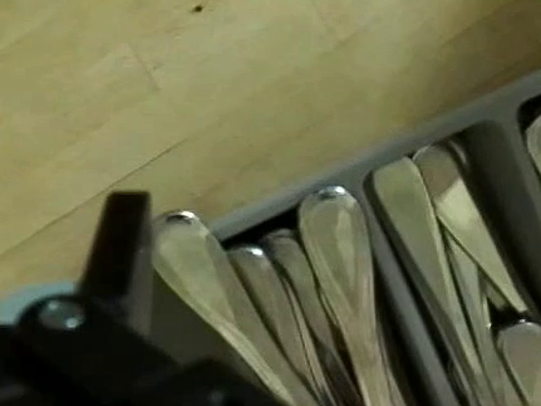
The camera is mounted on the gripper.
(1) how far is point x=524, y=145 from point x=372, y=39 in real life
In centimeters, please.
Solution: 7.2cm
(2) Determine the distance from point x=246, y=103 to point x=170, y=332. In centimeters, please.
Solution: 10.0cm
(3) Estimate the camera's range to point x=155, y=118. In centimeters, please.
Solution: 36.9cm
(4) Find out if point x=372, y=39 is farther than 70cm from the camera
Solution: nope
(5) dist point x=176, y=89 to point x=155, y=118? In centimeters, please.
Solution: 1.5cm
